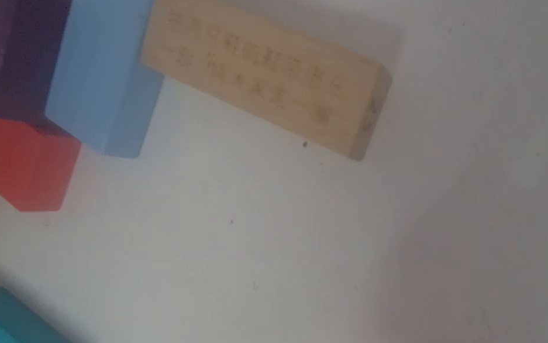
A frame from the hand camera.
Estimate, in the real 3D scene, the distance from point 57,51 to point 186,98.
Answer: Straight line: 4.2 centimeters.
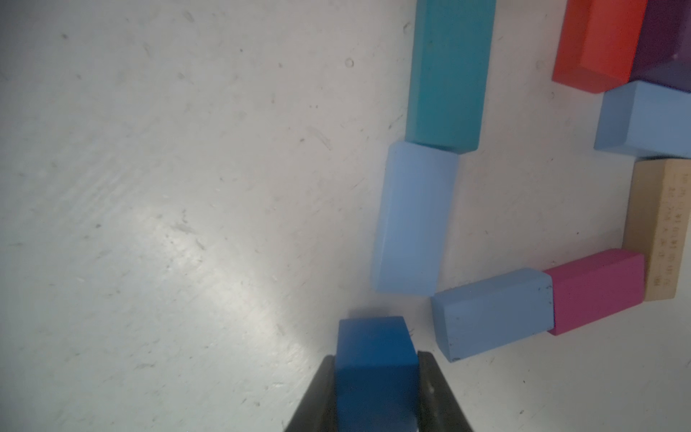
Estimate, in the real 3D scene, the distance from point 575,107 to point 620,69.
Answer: Straight line: 1.8 centimeters.
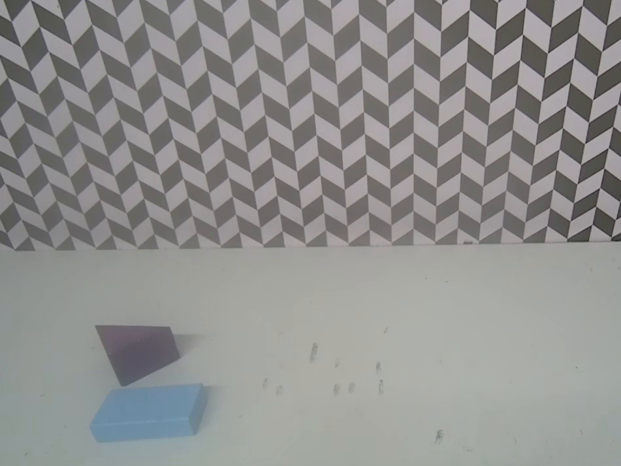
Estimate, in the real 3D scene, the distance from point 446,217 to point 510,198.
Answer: Straight line: 7.0 centimeters.
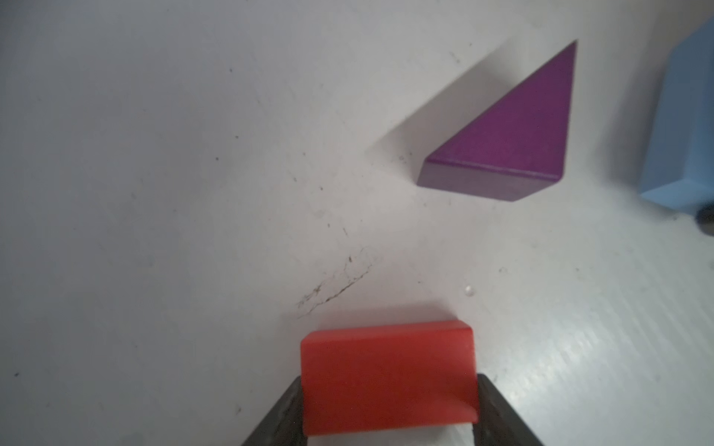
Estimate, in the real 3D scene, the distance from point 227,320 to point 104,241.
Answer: Straight line: 6.0 centimeters.
